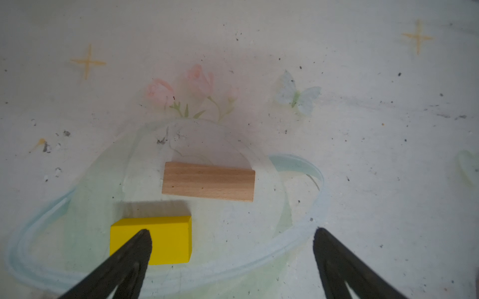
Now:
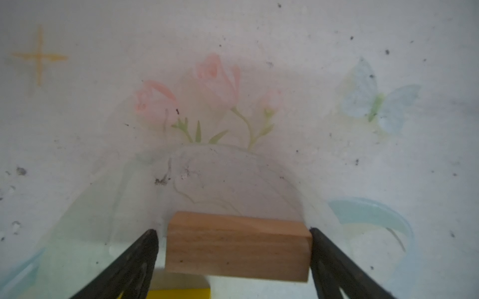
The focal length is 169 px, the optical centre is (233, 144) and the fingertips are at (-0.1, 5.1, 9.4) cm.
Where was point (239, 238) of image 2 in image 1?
[210, 172]
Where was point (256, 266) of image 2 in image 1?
[220, 190]
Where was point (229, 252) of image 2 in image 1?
[203, 181]
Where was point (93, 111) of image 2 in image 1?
[119, 96]
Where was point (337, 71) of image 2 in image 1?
[272, 77]
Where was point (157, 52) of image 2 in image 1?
[163, 62]
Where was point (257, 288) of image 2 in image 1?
[224, 215]
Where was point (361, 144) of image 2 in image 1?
[288, 120]
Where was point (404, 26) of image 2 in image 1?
[309, 53]
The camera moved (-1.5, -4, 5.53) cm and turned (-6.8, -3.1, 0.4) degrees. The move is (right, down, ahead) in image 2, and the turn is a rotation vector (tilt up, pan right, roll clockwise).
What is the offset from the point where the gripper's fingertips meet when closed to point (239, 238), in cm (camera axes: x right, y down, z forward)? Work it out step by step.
In image 1: (210, 172)
Lens distortion: small
Without the rotation = (210, 172) rotated by (6.8, 3.1, -0.4) degrees = (220, 152)
Disparity in y = 152 - 238 = -86 px
Pixels from centre = 152 - 144 = 8 px
Depth = (focal length × move down - pixels from centre × move ahead) / disparity = (169 × (-4) - 8 × 5.53) / (-86) = (-676 - 44.24) / (-86) = -720.24 / (-86) = 8.4 cm
Right of the camera ≈ 0.3 cm
Down from the camera ≈ 4.4 cm
Offset = (right, down, depth) - fingertips = (0.3, 4.4, 8.4) - (-0.1, 5.1, 9.4) = (0.4, -0.7, -1.0) cm
If I closed now, would that point be between the fingertips? maybe
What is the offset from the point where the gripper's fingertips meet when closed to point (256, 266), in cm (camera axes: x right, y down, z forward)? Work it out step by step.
In image 1: (220, 190)
Lens distortion: small
Without the rotation = (220, 190) rotated by (6.8, 3.1, -0.4) degrees = (230, 169)
Disparity in y = 169 - 266 = -97 px
Pixels from centre = 169 - 144 = 25 px
Depth = (focal length × move down - pixels from centre × move ahead) / disparity = (169 × (-4) - 25 × 5.53) / (-97) = (-676 - 138.25) / (-97) = -814.25 / (-97) = 8.4 cm
Right of the camera ≈ 1.1 cm
Down from the camera ≈ 5.7 cm
Offset = (right, down, depth) - fingertips = (1.1, 5.7, 8.4) - (-0.1, 5.1, 9.4) = (1.2, 0.6, -1.0) cm
If I closed now, would that point be between the fingertips? yes
